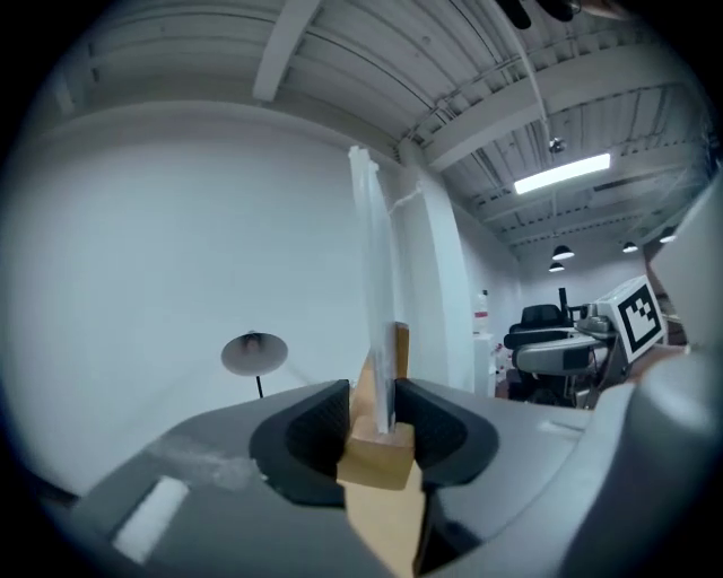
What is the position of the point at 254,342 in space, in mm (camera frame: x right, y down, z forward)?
(-265, 120, 363)

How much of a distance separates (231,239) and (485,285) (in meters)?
3.193

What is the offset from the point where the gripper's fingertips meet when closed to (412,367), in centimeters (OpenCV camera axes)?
(38.0, 54.5, 117.0)

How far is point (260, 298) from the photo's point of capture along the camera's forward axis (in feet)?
2.489

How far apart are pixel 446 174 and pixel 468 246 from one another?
1.087 metres

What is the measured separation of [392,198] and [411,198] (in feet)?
0.569

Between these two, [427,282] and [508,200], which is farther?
[508,200]

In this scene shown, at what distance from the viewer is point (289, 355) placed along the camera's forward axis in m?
0.804

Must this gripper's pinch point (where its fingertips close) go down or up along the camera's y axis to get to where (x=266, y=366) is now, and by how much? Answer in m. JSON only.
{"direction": "down", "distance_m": 0.125}

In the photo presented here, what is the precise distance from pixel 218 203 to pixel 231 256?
12.11 inches

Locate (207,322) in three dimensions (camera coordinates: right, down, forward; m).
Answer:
(-0.708, 0.132, 0.605)

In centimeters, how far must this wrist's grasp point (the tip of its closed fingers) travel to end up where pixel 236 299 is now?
84.4

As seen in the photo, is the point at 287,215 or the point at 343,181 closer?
the point at 287,215

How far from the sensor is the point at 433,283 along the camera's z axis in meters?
1.261

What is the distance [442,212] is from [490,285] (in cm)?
206.1

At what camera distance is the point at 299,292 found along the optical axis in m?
0.875

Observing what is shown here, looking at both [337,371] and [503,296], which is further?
[503,296]

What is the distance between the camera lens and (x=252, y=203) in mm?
767

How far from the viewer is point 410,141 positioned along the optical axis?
1409mm

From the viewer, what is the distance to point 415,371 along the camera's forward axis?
128.8 cm

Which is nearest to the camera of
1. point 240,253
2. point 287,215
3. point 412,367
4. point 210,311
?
point 210,311

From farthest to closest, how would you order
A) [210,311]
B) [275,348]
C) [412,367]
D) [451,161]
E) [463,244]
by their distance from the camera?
[463,244] > [451,161] > [412,367] > [210,311] > [275,348]

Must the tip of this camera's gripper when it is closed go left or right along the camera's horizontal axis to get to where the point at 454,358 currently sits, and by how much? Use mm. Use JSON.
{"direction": "right", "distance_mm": 703}

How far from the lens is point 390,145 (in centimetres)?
145.0

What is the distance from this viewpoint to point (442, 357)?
1184mm

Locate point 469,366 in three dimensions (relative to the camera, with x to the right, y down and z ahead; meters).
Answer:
(0.954, 0.669, 1.344)

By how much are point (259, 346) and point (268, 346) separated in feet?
0.085
